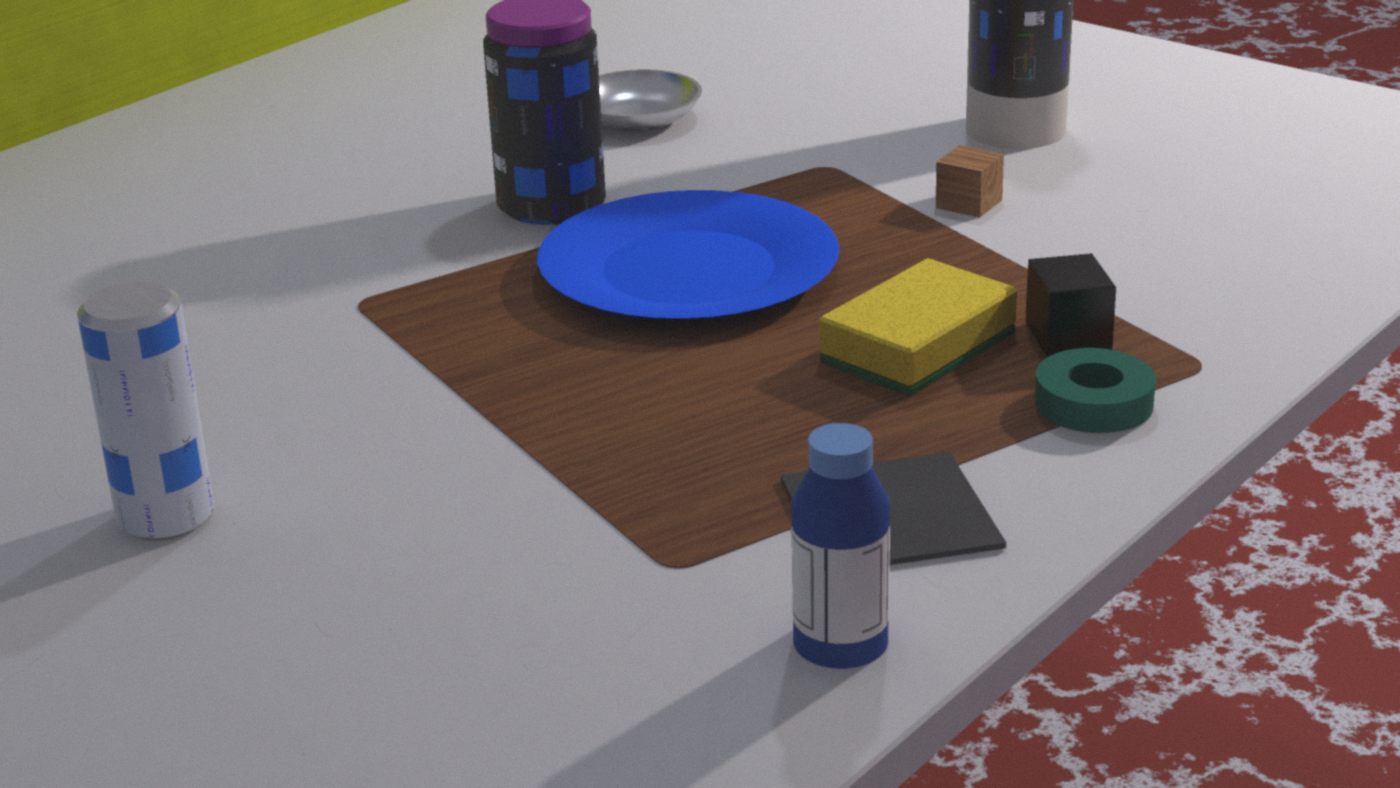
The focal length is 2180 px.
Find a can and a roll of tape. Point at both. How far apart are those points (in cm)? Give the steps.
Can: pixel (146, 409), depth ≈ 113.9 cm
Roll of tape: pixel (1095, 390), depth ≈ 125.4 cm
Gap across the image ≈ 51.7 cm
Depth gap = 125.4 − 113.9 = 11.5 cm
Straight-line distance = √(gap across the image² + depth gap²) = √(51.7² + 11.5²) = 53.0 cm
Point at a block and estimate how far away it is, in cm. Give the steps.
Position in the image: (969, 181)
Opposite edges: (968, 214), (970, 147)
Size in pixels = √((970 − 968)² + (214 − 147)²) = 67 px
Actual size ≈ 4.8 cm
Distance from the camera = focal length × actual size / size in pixels = 2180 × 4.8 / 67 = 156.2 cm
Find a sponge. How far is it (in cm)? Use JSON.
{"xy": [917, 326], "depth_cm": 130.4}
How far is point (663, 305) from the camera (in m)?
1.390
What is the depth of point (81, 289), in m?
1.462
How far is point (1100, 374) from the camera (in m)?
1.286
